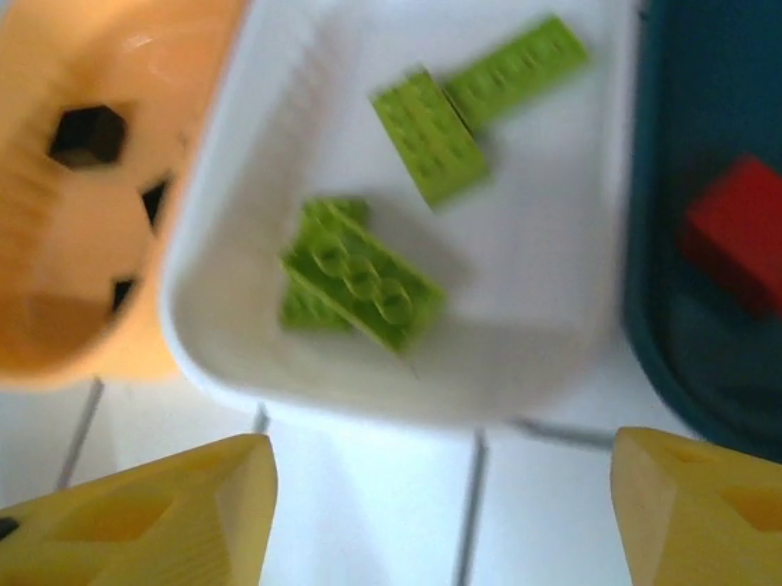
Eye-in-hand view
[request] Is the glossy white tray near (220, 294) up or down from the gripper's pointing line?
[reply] Down.
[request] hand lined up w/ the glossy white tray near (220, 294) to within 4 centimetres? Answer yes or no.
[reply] No.
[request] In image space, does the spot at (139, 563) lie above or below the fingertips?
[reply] Below.
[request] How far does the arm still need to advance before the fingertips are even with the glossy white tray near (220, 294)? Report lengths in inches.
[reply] Approximately 5.0 inches.
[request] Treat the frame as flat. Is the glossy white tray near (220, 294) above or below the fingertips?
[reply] Above.
